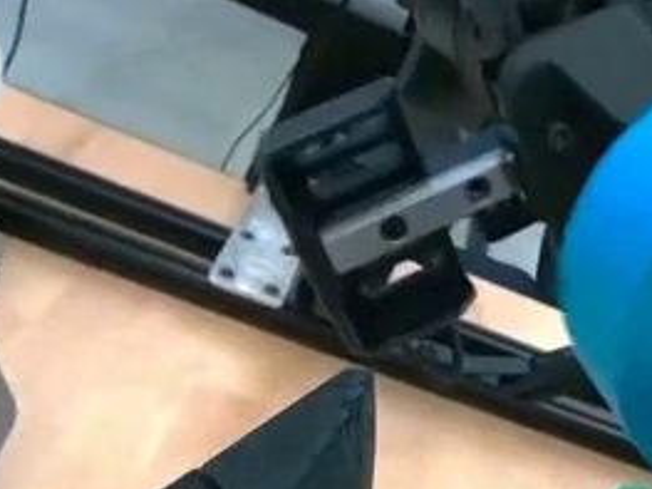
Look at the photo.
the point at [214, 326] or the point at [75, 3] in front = the point at [214, 326]
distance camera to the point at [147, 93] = 253.3cm
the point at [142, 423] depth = 43.6cm
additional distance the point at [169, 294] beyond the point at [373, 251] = 36.2cm
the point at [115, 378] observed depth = 45.7cm
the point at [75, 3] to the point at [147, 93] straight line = 60.2cm
